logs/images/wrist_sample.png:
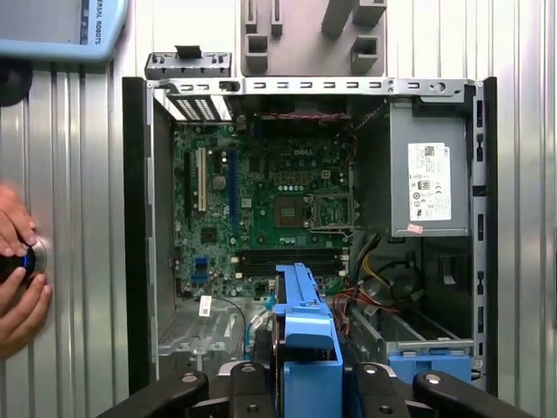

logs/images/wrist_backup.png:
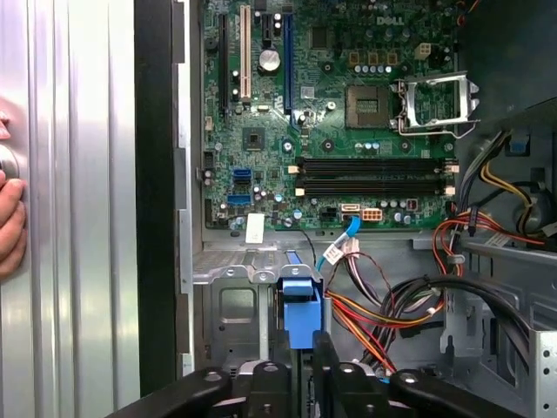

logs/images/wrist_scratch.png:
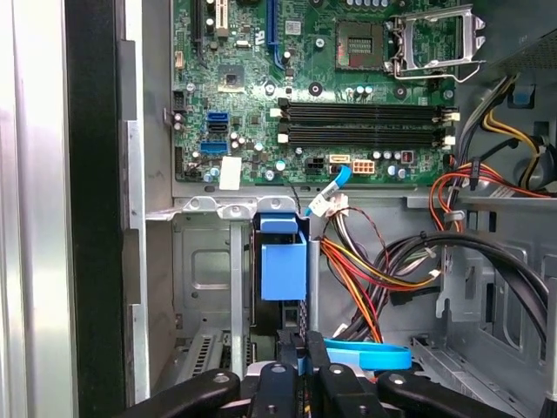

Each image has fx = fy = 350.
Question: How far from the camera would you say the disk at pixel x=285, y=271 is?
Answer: 0.159 metres

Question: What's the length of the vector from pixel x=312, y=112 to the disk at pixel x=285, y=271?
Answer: 0.174 metres

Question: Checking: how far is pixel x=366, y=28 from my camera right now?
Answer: 0.295 metres

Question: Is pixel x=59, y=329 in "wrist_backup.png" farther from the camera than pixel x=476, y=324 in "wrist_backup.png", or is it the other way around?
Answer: pixel x=59, y=329 in "wrist_backup.png"

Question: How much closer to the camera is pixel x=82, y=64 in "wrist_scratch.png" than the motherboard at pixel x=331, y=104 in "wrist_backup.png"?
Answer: 0.198 metres

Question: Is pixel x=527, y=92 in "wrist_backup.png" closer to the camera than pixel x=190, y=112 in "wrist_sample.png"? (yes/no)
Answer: yes

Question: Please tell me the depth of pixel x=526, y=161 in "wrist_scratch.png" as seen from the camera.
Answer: 0.321 metres

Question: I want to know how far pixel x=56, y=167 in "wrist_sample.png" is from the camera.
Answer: 0.485 metres

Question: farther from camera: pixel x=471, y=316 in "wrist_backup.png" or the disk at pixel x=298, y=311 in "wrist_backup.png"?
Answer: pixel x=471, y=316 in "wrist_backup.png"

